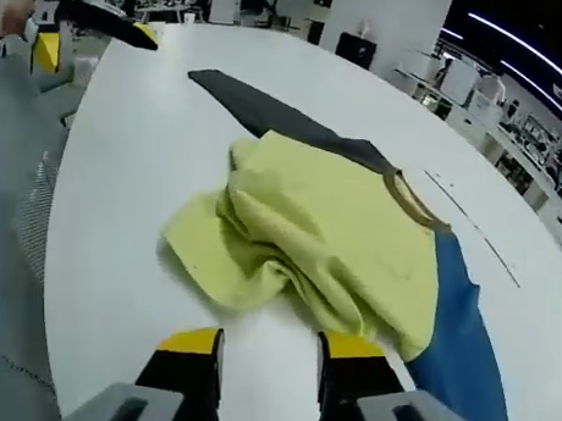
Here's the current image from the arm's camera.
(1) Point <277, 32> farther than point <488, 221> by?
Solution: Approximately 1121 millimetres
(2) point <390, 338> or point <253, 353> nearer to camera
Solution: Point <253, 353>
(3) From where the camera is, is point <187, 173> the more distant one compared to point <401, 35>?
Solution: No
